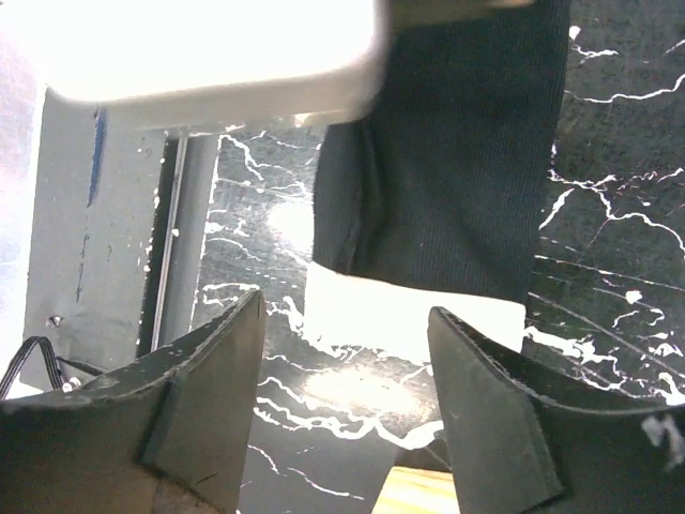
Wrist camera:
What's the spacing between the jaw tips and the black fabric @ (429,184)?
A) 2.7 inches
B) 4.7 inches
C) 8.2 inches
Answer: B
